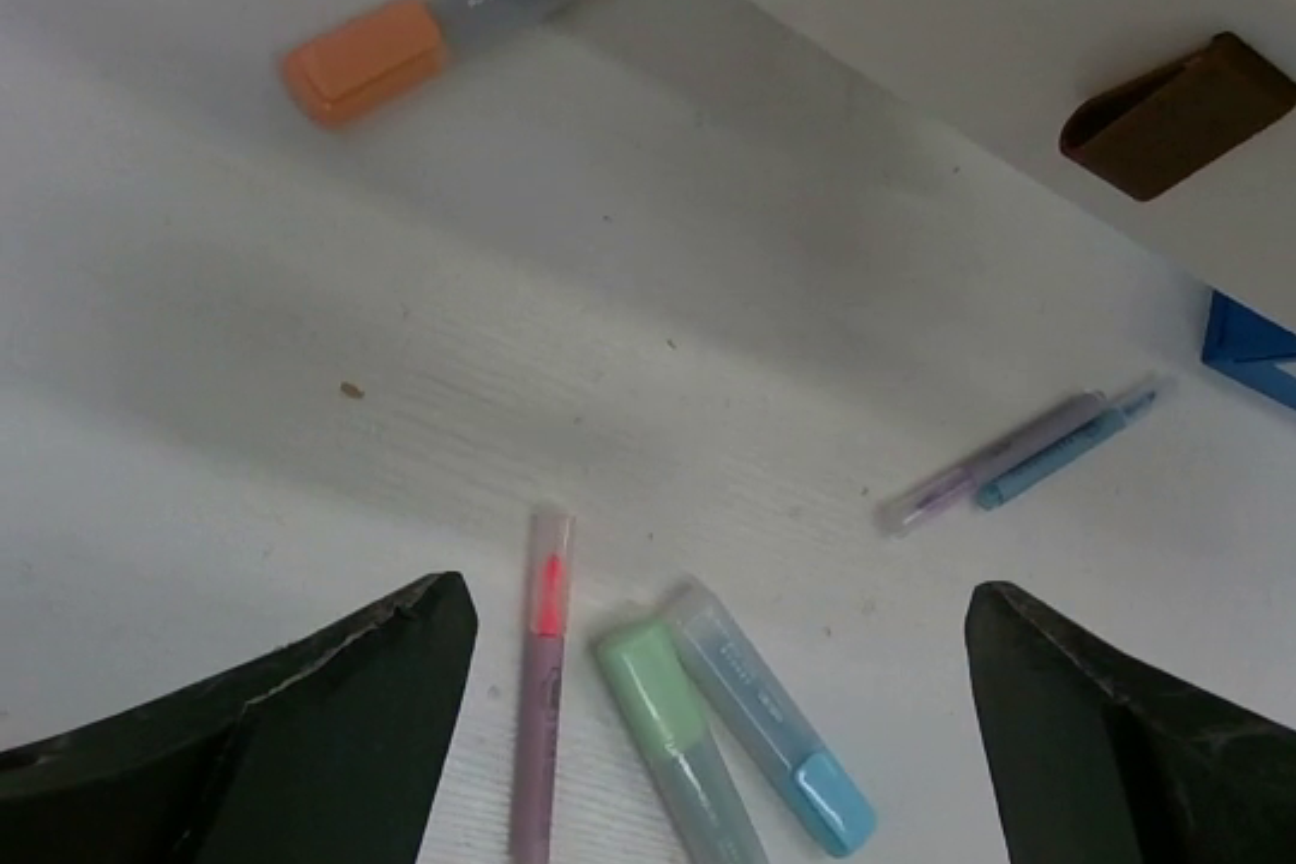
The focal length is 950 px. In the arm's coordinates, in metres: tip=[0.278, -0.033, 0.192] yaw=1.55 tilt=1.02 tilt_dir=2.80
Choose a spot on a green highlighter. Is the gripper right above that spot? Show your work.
Green highlighter: at (678, 762)
Going straight down, the gripper lands at: (493, 575)
Offset right in the image ≈ 0.059 m
Offset up in the image ≈ -0.063 m
Image right, in the arm's axes = (cos(yaw), sin(yaw)) = (cos(1.55), sin(1.55)) = (0.021, 1.000)
Image up, in the arm's axes = (-sin(yaw), cos(yaw)) = (-1.000, 0.021)
Move = offset right * image right + offset up * image up = 0.059 * (0.021, 1.000) + (-0.063) * (-1.000, 0.021) = (0.064, 0.058) m
New position = tip + move = (0.278, -0.033) + (0.064, 0.058) = (0.342, 0.025) m
Length of the move = sqrt(0.064^2 + 0.058^2) = 0.086 m
Lined up (within 0.02 m)? 0.086 >= 0.02, so no
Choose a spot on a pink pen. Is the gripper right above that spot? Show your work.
Pink pen: at (541, 714)
Going straight down, the gripper lands at: (493, 575)
Offset right in the image ≈ 0.015 m
Offset up in the image ≈ -0.045 m
Image right, in the arm's axes = (cos(yaw), sin(yaw)) = (cos(1.55), sin(1.55)) = (0.021, 1.000)
Image up, in the arm's axes = (-sin(yaw), cos(yaw)) = (-1.000, 0.021)
Move = offset right * image right + offset up * image up = 0.015 * (0.021, 1.000) + (-0.045) * (-1.000, 0.021) = (0.045, 0.014) m
New position = tip + move = (0.278, -0.033) + (0.045, 0.014) = (0.323, -0.019) m
Length of the move = sqrt(0.045^2 + 0.014^2) = 0.047 m
Lined up (within 0.02 m)? 0.047 >= 0.02, so no
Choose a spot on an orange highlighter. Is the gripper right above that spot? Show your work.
Orange highlighter: at (397, 42)
Going straight down, the gripper lands at: (493, 575)
Offset right in the image ≈ -0.036 m
Offset up in the image ≈ 0.159 m
Image right, in the arm's axes = (cos(yaw), sin(yaw)) = (cos(1.55), sin(1.55)) = (0.021, 1.000)
Image up, in the arm's axes = (-sin(yaw), cos(yaw)) = (-1.000, 0.021)
Move = offset right * image right + offset up * image up = -0.036 * (0.021, 1.000) + 0.159 * (-1.000, 0.021) = (-0.160, -0.033) m
New position = tip + move = (0.278, -0.033) + (-0.160, -0.033) = (0.118, -0.066) m
Length of the move = sqrt((-0.160)^2 + (-0.033)^2) = 0.163 m
Lined up (within 0.02 m)? 0.163 >= 0.02, so no
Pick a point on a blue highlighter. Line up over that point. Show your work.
Blue highlighter: at (774, 726)
Going straight down, the gripper lands at: (493, 575)
Offset right in the image ≈ 0.097 m
Offset up in the image ≈ -0.054 m
Image right, in the arm's axes = (cos(yaw), sin(yaw)) = (cos(1.55), sin(1.55)) = (0.021, 1.000)
Image up, in the arm's axes = (-sin(yaw), cos(yaw)) = (-1.000, 0.021)
Move = offset right * image right + offset up * image up = 0.097 * (0.021, 1.000) + (-0.054) * (-1.000, 0.021) = (0.056, 0.096) m
New position = tip + move = (0.278, -0.033) + (0.056, 0.096) = (0.334, 0.063) m
Length of the move = sqrt(0.056^2 + 0.096^2) = 0.111 m
Lined up to begin with (within 0.02 m)? 0.111 >= 0.02, so no
